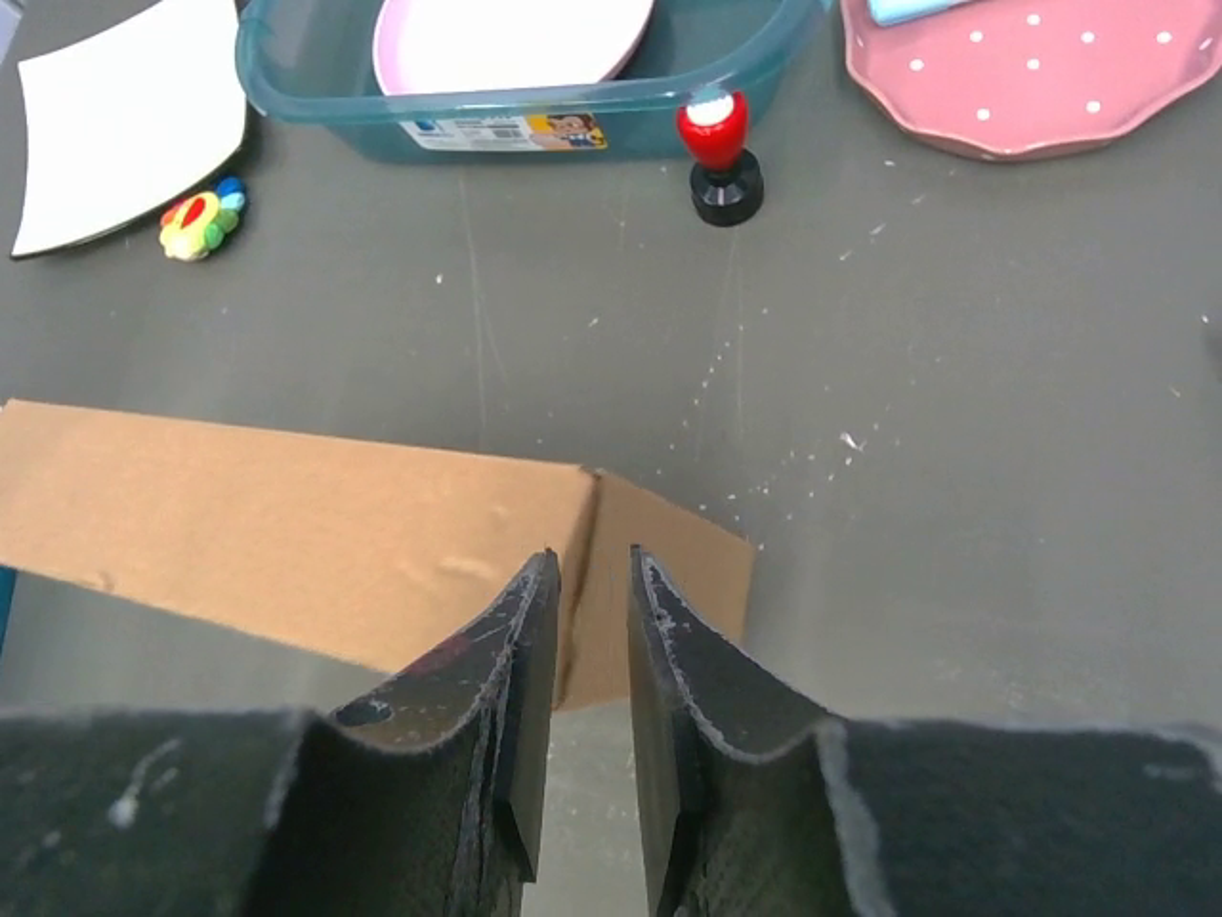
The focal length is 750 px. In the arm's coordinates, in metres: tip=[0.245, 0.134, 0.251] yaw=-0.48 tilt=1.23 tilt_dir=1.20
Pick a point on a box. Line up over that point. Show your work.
Box: pixel (340, 549)
Going straight down, the gripper lands at: (738, 665)
Error right in the image ≈ -0.080 m
Error up in the image ≈ 0.015 m
Image right, in the arm's axes = (cos(yaw), sin(yaw)) = (cos(-0.48), sin(-0.48)) = (0.887, -0.462)
Image up, in the arm's axes = (-sin(yaw), cos(yaw)) = (0.462, 0.887)
Move = error right × image right + error up × image up = -0.080 × (0.887, -0.462) + 0.015 × (0.462, 0.887) = (-0.064, 0.050) m
New position = tip + move = (0.245, 0.134) + (-0.064, 0.050) = (0.181, 0.184) m
Length of the move = √((-0.064)² + 0.050²) = 0.081 m
Lined up to begin with (within 0.02 m)? 0.081 ≥ 0.02, so no
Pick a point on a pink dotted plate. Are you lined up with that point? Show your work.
Pink dotted plate: pixel (986, 77)
Going straight down, the gripper lands at: (738, 665)
Error right in the image ≈ 0.154 m
Error up in the image ≈ 0.304 m
Image right, in the arm's axes = (cos(yaw), sin(yaw)) = (cos(-0.48), sin(-0.48)) = (0.887, -0.462)
Image up, in the arm's axes = (-sin(yaw), cos(yaw)) = (0.462, 0.887)
Move = error right × image right + error up × image up = 0.154 × (0.887, -0.462) + 0.304 × (0.462, 0.887) = (0.277, 0.199) m
New position = tip + move = (0.245, 0.134) + (0.277, 0.199) = (0.522, 0.333) m
Length of the move = √(0.277² + 0.199²) = 0.341 m
Lined up (within 0.02 m)? 0.341 ≥ 0.02, so no
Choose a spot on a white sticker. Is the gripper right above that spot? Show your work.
White sticker: pixel (537, 132)
Going straight down, the gripper lands at: (738, 665)
Error right in the image ≈ -0.092 m
Error up in the image ≈ 0.295 m
Image right, in the arm's axes = (cos(yaw), sin(yaw)) = (cos(-0.48), sin(-0.48)) = (0.887, -0.462)
Image up, in the arm's axes = (-sin(yaw), cos(yaw)) = (0.462, 0.887)
Move = error right × image right + error up × image up = -0.092 × (0.887, -0.462) + 0.295 × (0.462, 0.887) = (0.055, 0.304) m
New position = tip + move = (0.245, 0.134) + (0.055, 0.304) = (0.300, 0.438) m
Length of the move = √(0.055² + 0.304²) = 0.309 m
Lined up (within 0.02 m)? 0.309 ≥ 0.02, so no
